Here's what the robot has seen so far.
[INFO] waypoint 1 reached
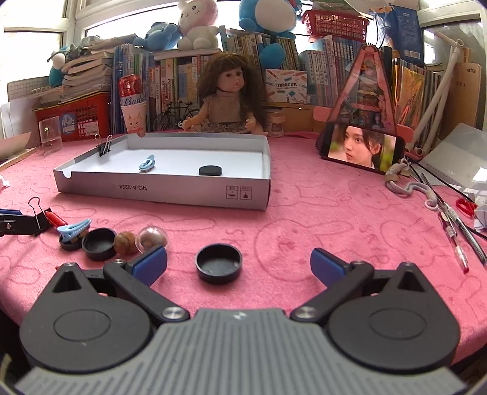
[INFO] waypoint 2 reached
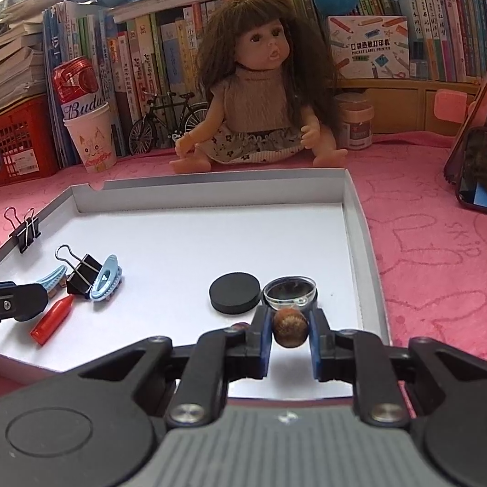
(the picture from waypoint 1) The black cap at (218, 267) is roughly 0.034 m across.
